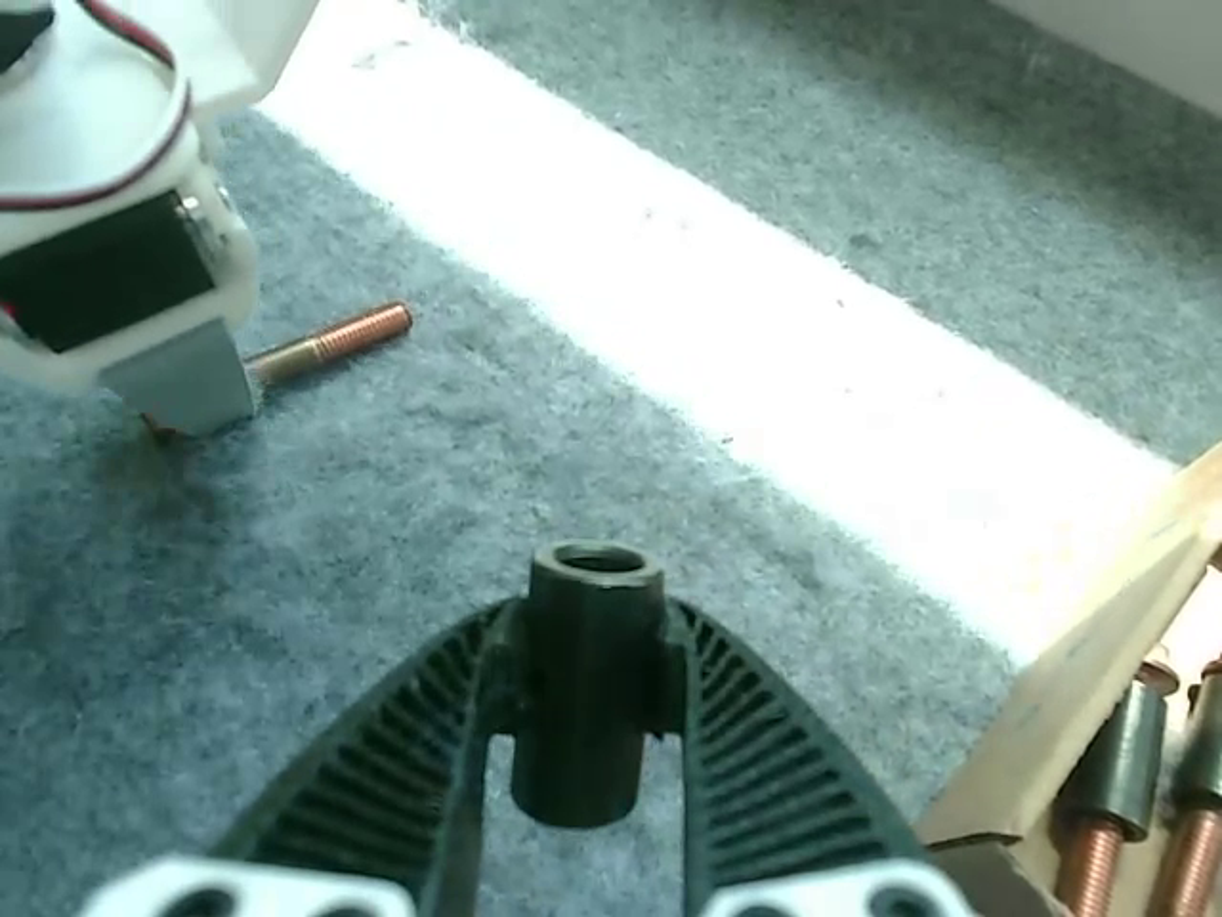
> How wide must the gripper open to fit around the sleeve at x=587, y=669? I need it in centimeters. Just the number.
2.0
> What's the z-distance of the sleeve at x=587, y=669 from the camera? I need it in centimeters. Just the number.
12.1
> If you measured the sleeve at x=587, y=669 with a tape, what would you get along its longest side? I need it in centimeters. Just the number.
4.3
